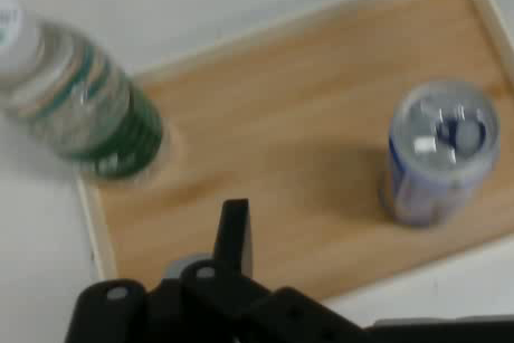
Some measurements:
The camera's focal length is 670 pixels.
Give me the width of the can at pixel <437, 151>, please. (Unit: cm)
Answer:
About 5.0 cm across.
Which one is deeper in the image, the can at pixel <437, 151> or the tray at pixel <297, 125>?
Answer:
The tray, I'd say.
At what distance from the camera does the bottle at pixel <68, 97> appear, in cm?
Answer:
Close to 33.1 cm.
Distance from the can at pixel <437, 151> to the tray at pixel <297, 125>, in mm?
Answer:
approx 147 mm
